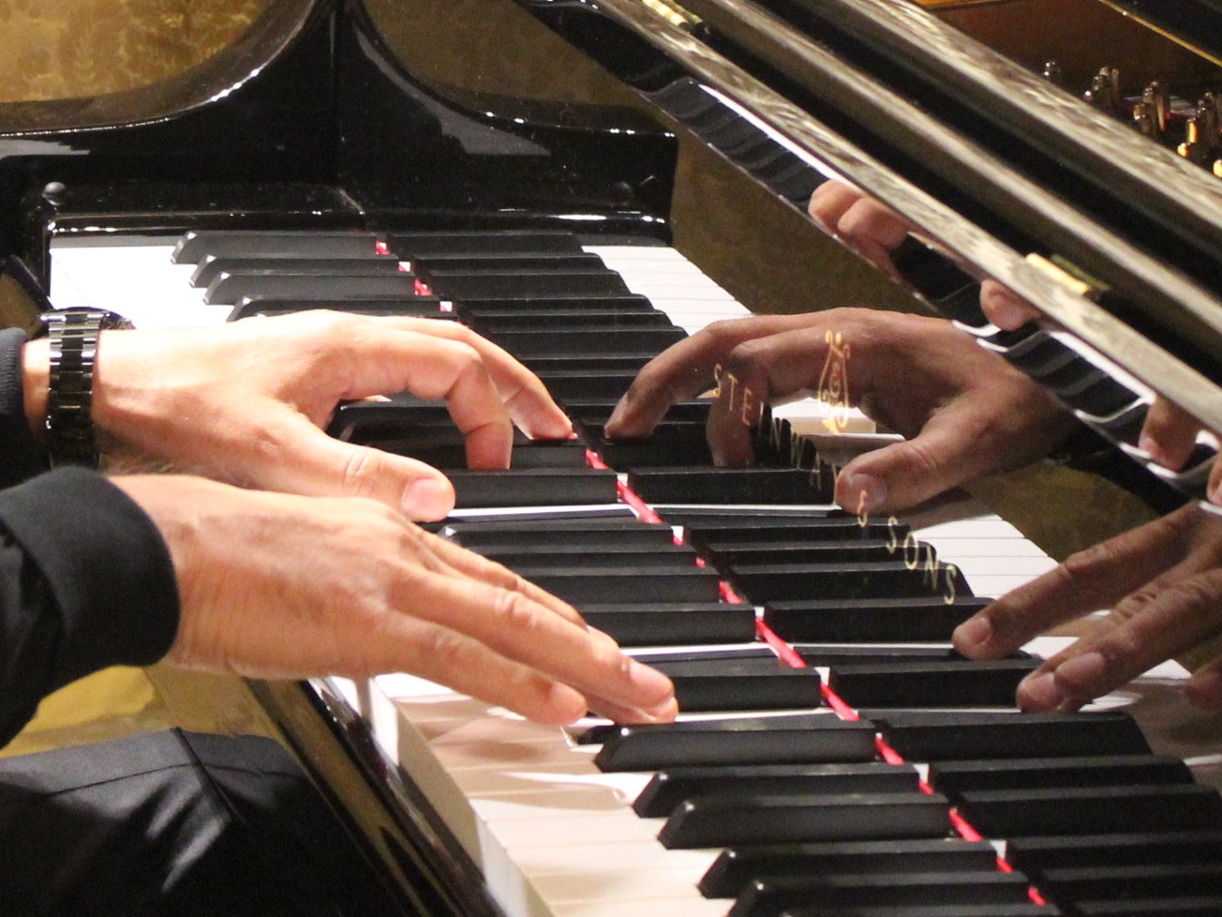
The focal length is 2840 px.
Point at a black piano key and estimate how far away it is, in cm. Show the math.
Pixel: (842, 862)
Edge pixels: (700, 880), (995, 850)
Apparent size = sqrt((995 - 700)**2 + (880 - 850)**2) = 297 px
Physical size ~ 8.8 cm
Depth = focal length * physical size / apparent size = 2840 * 8.8 / 297 = 84.1 cm
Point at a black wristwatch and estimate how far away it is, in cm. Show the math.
Pixel: (75, 382)
Edge pixels: (67, 463), (81, 308)
Apparent size = sqrt((81 - 67)**2 + (463 - 308)**2) = 156 px
Physical size ~ 6.4 cm
Depth = focal length * physical size / apparent size = 2840 * 6.4 / 156 = 116.5 cm
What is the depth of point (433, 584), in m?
0.92
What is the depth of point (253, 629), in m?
0.92
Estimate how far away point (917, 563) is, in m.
0.98
